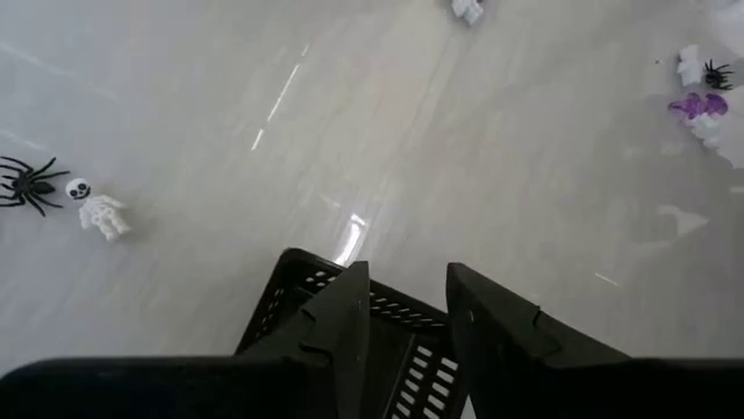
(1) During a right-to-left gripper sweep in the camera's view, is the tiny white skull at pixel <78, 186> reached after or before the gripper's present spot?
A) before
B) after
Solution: B) after
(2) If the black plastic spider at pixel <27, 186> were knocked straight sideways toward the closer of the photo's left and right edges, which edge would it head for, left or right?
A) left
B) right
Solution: A) left
